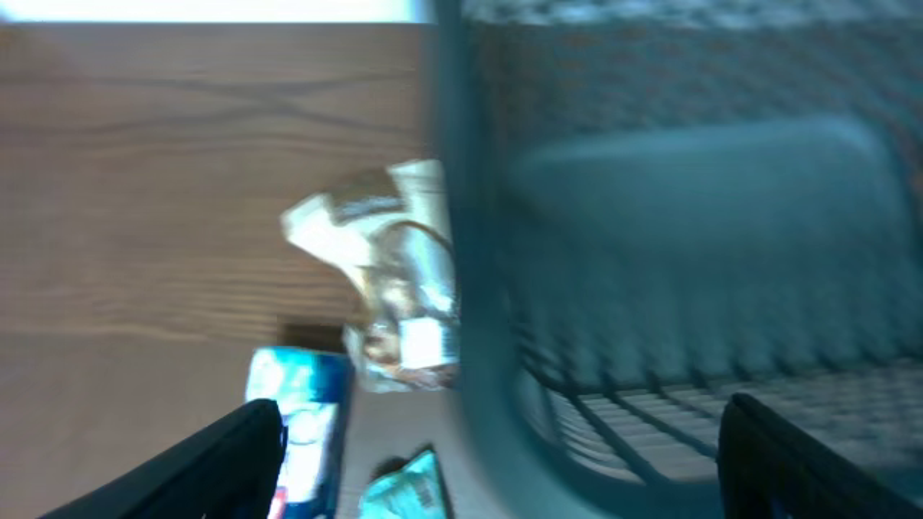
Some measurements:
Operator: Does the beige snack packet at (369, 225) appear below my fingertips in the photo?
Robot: no
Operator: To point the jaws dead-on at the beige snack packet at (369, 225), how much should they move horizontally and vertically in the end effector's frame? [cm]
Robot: left 8.4 centimeters, down 8.4 centimeters
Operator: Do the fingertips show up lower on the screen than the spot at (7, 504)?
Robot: no
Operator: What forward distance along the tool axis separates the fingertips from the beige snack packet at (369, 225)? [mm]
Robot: 314 millimeters
